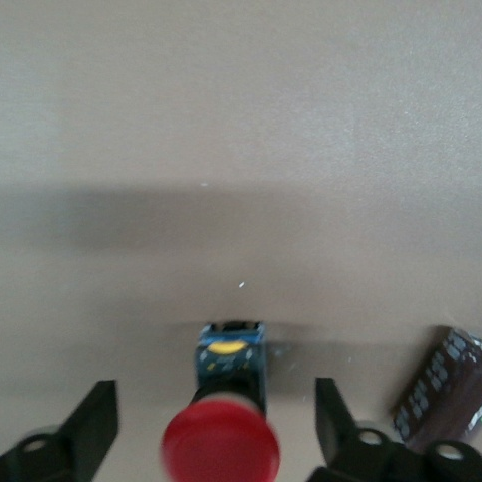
gap fingertips the yellow button at pixel (x=220, y=346) (millimetres): 21
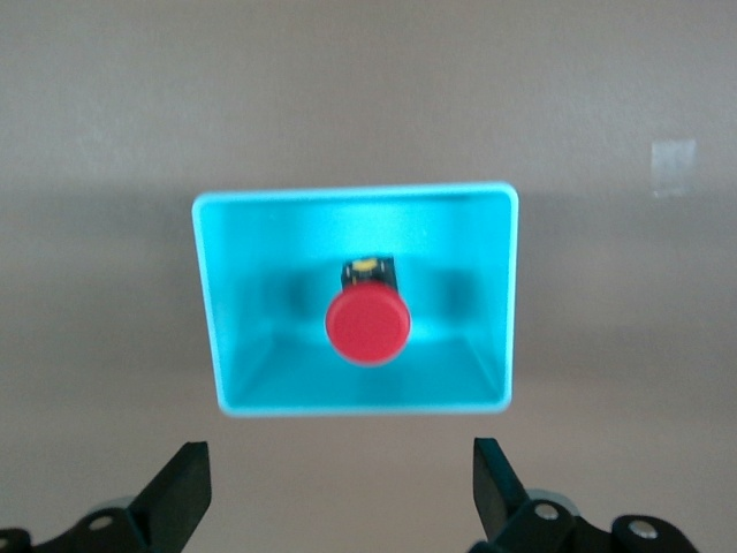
gap fingertips the red button (millimetres): 57
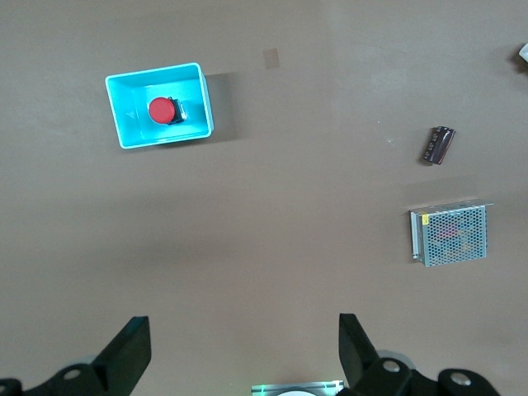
gap fingertips the red button (millimetres): 395
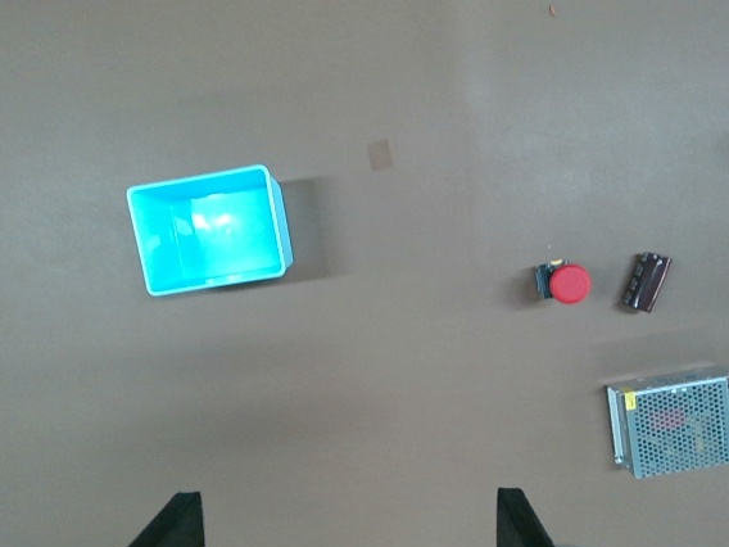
gap fingertips the red button (millimetres): 376
